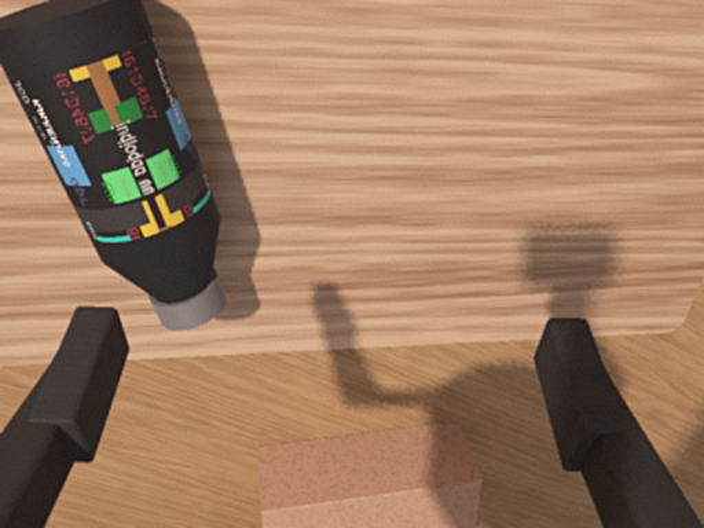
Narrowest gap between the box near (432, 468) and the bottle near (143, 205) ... 12cm
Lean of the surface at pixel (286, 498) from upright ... 0°
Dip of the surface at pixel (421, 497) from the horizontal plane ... 2°
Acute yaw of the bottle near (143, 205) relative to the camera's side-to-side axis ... 78°
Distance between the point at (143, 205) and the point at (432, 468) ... 22cm
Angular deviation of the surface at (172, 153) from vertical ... 38°
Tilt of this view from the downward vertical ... 33°
